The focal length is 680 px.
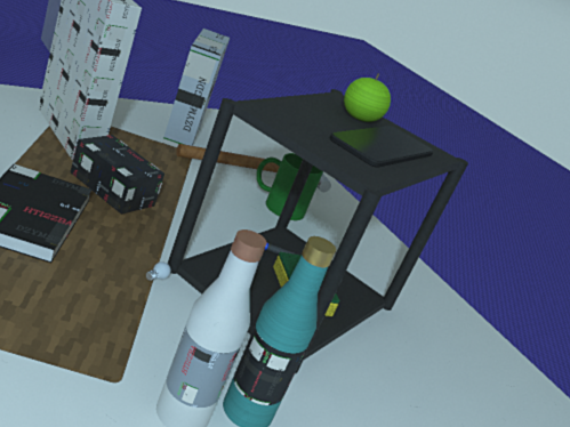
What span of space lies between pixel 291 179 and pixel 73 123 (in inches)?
15.22

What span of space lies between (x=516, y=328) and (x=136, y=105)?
6.460 feet

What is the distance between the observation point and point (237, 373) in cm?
74.6

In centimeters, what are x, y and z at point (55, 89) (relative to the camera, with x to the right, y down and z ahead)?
(-41.2, -22.2, 118.2)

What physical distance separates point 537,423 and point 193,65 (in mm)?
812

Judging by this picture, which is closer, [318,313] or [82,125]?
[318,313]

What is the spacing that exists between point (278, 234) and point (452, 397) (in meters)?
0.37

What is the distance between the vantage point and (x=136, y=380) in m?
0.75

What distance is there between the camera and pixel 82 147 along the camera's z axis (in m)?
1.06

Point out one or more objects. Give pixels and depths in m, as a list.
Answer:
- phone (380, 145): 0.874 m
- book (26, 212): 0.910 m
- bottle (210, 340): 0.656 m
- box (87, 56): 1.073 m

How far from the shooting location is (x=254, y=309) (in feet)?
3.04

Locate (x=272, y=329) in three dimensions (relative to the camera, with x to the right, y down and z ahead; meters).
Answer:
(-0.013, 0.118, 0.696)

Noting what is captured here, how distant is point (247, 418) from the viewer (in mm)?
744

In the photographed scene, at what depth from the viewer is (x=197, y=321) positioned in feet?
2.16

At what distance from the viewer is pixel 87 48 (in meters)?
1.07

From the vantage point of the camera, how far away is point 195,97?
1270mm
